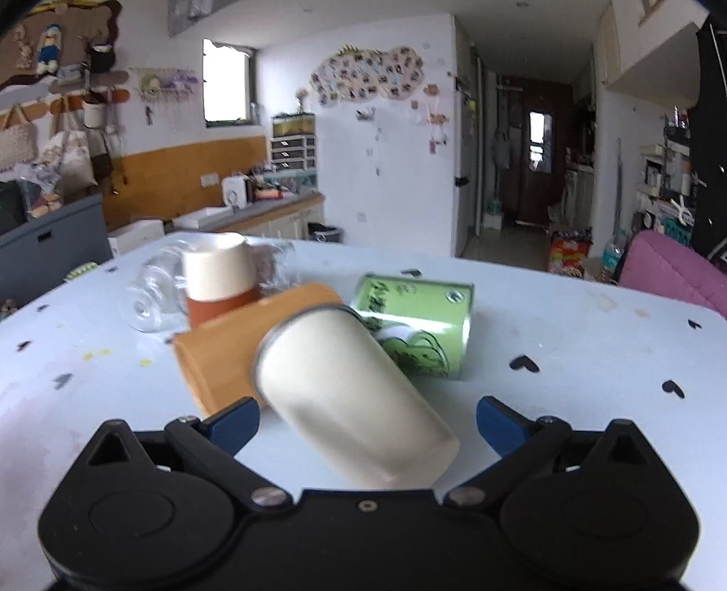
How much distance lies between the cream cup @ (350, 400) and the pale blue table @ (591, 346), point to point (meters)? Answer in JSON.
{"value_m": 0.259}
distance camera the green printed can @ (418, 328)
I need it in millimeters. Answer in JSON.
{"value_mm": 221}
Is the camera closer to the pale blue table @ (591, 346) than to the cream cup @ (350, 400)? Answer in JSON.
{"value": false}
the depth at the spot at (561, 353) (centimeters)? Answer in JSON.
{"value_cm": 27.8}
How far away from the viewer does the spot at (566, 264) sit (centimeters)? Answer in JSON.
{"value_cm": 204.8}
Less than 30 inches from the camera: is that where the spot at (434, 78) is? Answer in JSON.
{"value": false}
